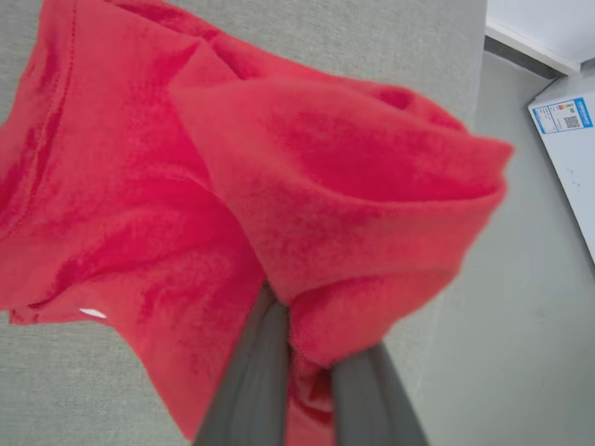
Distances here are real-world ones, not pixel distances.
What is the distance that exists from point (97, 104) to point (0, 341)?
144mm

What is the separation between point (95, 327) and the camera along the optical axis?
0.581ft

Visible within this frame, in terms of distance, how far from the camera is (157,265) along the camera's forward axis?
0.15 meters

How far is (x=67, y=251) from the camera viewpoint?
149 mm

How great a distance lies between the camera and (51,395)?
0.18 metres

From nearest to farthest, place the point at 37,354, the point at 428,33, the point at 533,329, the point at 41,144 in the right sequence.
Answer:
the point at 41,144 < the point at 37,354 < the point at 428,33 < the point at 533,329

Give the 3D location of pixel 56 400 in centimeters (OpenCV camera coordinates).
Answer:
(-14.6, 10.7, 17.8)

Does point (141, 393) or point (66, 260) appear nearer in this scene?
point (66, 260)

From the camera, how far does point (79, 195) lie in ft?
0.48

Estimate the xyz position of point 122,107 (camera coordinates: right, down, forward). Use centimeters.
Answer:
(-8.4, -5.5, 14.4)

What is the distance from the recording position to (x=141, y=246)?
14.9cm

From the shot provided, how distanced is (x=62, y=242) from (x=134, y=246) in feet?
0.12

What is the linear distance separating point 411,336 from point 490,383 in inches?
28.33

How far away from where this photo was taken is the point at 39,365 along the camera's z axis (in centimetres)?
17.3

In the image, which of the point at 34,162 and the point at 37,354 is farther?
the point at 37,354

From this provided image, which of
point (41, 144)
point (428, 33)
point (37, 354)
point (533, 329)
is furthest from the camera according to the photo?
point (533, 329)

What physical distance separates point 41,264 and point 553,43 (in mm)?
875

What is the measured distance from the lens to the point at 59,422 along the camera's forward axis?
0.595ft

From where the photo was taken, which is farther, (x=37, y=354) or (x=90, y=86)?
(x=37, y=354)

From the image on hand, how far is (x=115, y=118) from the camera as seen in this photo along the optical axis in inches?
5.68

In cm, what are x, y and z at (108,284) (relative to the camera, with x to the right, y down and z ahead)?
(-9.5, 3.1, 15.3)

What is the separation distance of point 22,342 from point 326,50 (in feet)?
0.84

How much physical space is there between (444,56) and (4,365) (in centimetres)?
35.7
